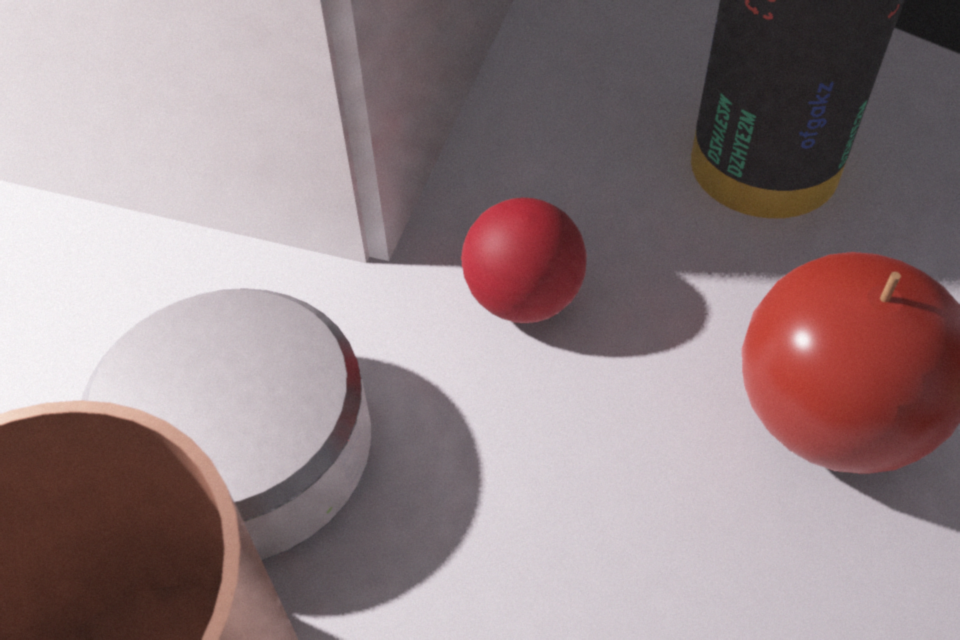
Q1. Order point (684, 182) and the ball at (524, 260) by distance to the camera: which is closest?
A1. ball at (524, 260)

Q2. What distance is there between the can at (252, 402) and the ball at (524, 260) in centimetres? A rough figure will do.
A2. 10

Q3. Is the can at (252, 402) at less than 50cm from the camera? Write 1 for yes and 0 for no.
A3. 1

Q4. please estimate depth for point (245, 419)
[centimetres] A rough figure will do.
A4. 30

